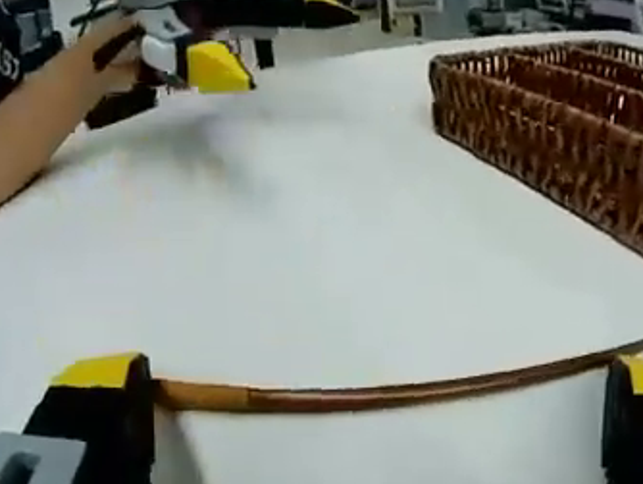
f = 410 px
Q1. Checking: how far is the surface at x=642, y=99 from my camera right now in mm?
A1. 181

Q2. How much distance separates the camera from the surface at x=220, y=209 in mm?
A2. 230

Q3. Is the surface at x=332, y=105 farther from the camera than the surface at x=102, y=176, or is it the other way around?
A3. surface at x=332, y=105

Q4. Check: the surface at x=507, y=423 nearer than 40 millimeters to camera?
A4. No.

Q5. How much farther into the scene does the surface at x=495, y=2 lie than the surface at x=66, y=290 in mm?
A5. 4108

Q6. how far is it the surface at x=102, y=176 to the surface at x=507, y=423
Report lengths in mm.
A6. 321

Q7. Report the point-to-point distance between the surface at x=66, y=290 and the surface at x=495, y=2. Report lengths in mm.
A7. 5688

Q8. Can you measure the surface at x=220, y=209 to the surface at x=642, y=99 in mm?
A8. 268

